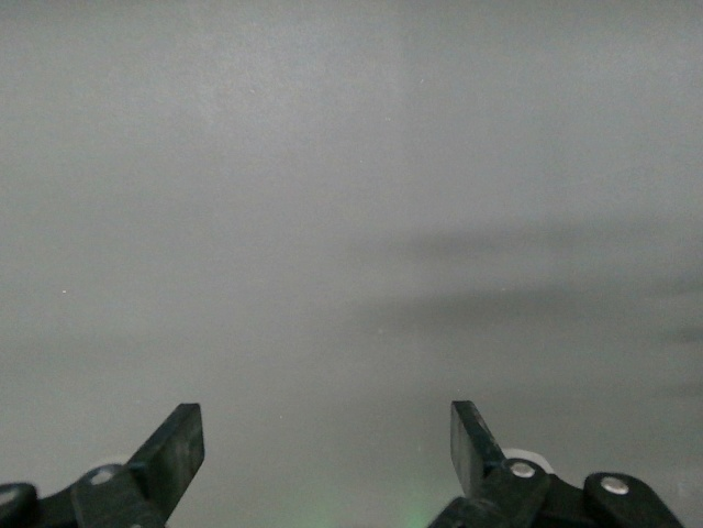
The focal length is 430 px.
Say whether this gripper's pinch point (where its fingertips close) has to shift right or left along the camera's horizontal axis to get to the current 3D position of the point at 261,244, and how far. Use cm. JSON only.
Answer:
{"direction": "left", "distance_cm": 9.9}

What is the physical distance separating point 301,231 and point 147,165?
0.189 metres

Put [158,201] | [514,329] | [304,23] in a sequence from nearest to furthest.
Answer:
[304,23] < [158,201] < [514,329]

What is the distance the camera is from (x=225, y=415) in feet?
1.864

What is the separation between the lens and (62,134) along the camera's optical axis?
47.3cm

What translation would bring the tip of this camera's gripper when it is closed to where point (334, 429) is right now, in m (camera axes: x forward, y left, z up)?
(0.407, 0.017, -0.154)

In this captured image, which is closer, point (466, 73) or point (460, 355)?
point (466, 73)

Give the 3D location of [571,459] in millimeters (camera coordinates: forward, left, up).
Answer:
(575, -296, -259)

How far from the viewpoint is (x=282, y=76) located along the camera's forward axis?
452 mm

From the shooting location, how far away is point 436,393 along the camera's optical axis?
1.813ft

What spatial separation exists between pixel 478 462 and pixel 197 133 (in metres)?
0.458

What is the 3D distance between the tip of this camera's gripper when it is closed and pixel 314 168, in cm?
36.0

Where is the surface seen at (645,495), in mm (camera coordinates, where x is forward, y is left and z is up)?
(93, -64, -50)

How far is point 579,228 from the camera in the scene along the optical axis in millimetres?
490

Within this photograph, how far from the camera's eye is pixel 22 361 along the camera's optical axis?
0.552 m

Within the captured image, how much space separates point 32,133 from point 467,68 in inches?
19.08

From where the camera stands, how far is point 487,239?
0.496m

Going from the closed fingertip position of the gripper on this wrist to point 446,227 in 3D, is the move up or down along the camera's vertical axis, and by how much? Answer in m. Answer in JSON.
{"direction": "up", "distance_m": 0.110}

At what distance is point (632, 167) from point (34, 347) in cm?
75.8

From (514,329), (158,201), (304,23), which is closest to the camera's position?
(304,23)

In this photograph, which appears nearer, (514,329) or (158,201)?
(158,201)

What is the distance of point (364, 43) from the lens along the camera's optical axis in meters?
0.442

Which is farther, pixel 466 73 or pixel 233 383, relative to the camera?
pixel 233 383

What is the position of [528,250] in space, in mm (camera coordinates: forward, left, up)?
(499, -204, 22)

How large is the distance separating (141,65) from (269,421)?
45.3cm

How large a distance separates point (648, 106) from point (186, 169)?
0.511 meters

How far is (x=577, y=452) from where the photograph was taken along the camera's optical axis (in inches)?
22.54
